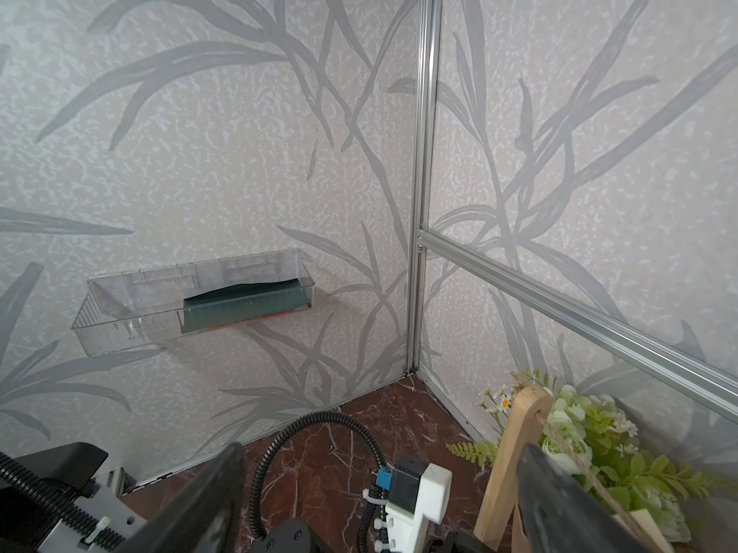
[INFO] pixel x=21, y=353 range from camera: 53.1 centimeters
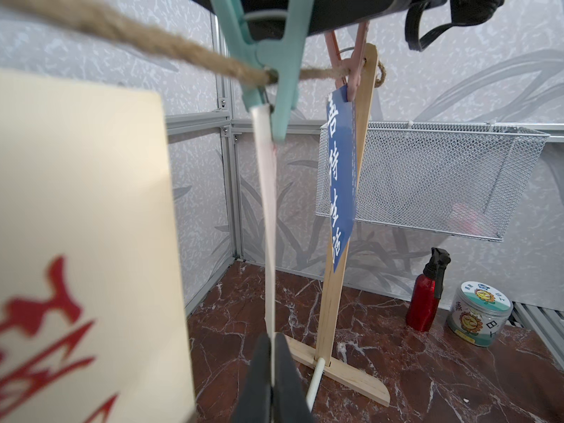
[INFO] pixel x=224, y=320 range from camera: 52.3 centimeters
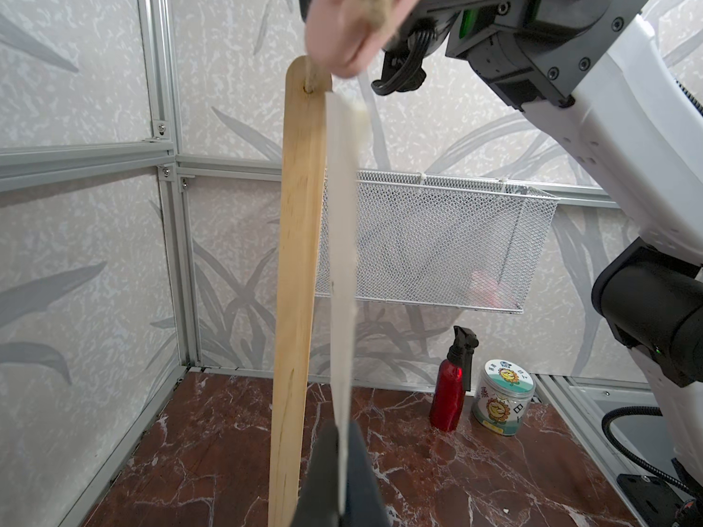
[INFO] pixel x=622, y=128 range from camera: 20.0 centimeters
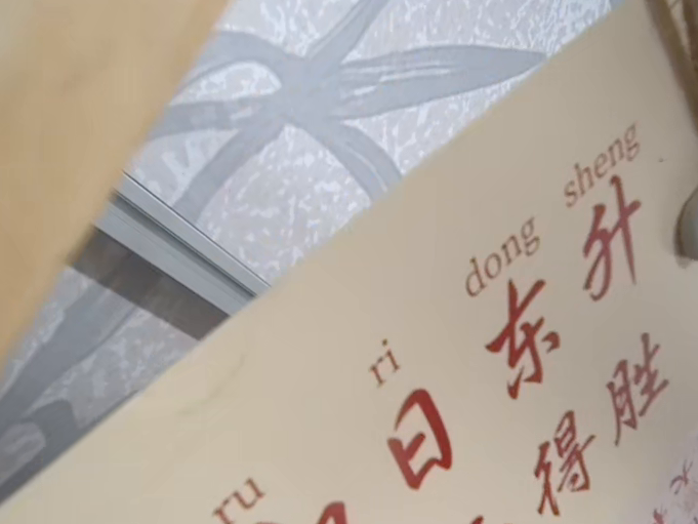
[INFO] pixel x=395, y=102 range from camera: 53.2 centimeters
